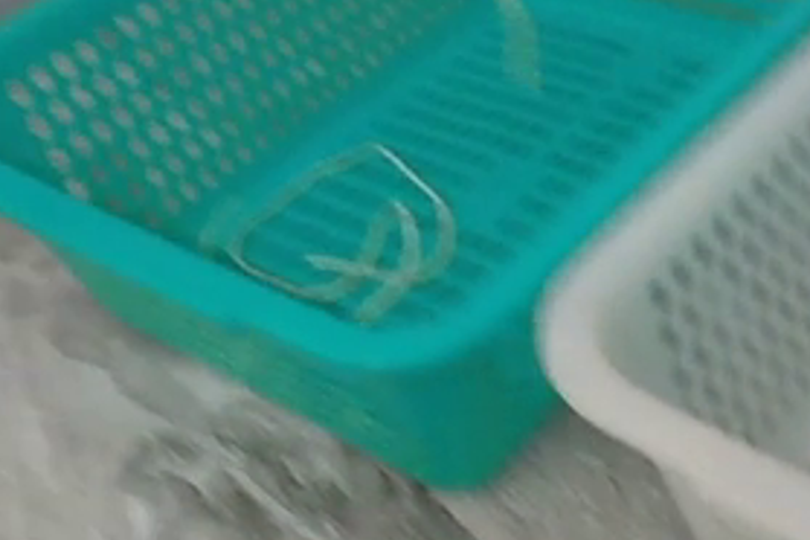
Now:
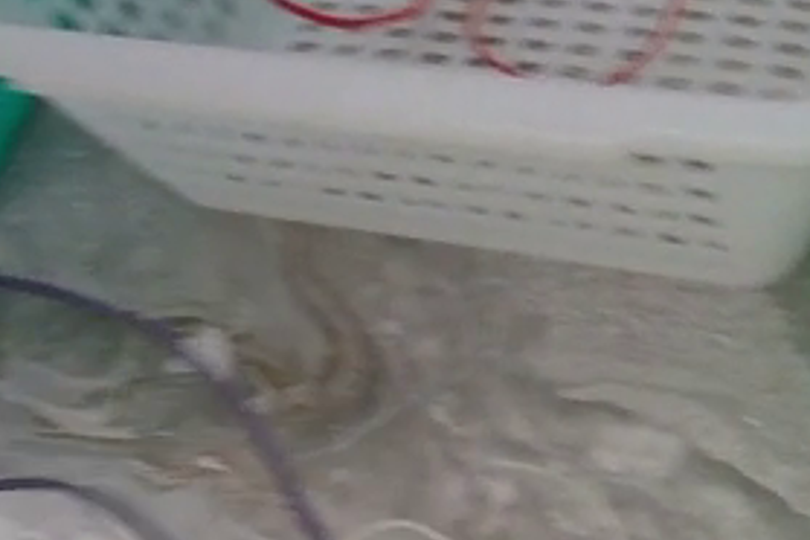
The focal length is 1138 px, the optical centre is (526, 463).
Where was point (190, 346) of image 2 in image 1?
out of view
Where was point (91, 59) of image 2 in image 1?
[781, 493]
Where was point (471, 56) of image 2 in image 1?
out of view
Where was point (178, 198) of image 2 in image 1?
out of view
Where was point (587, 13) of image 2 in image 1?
out of view
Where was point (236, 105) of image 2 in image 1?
out of view
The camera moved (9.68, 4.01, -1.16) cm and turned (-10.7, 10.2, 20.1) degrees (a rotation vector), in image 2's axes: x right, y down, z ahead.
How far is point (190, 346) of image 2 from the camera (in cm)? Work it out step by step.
In image 1: out of view, so can't triangulate
Estimated depth ≈ 33.7 cm
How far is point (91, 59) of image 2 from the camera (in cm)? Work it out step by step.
In image 1: (781, 493)
Lens distortion: small
Without the rotation = (781, 493) rotated by (10.7, -10.2, -20.1) degrees = (538, 230)
Shift in x = 538 - 91 = 447 px
Pixels from centre = 538 - 526 = 12 px
Depth = (focal length × move right - pixels from centre × move ahead) / shift = (1138 × 9.68 - 12 × (-1.16)) / 447 = (11015.84 - (-13.92)) / 447 = 11029.76 / 447 = 24.7 cm
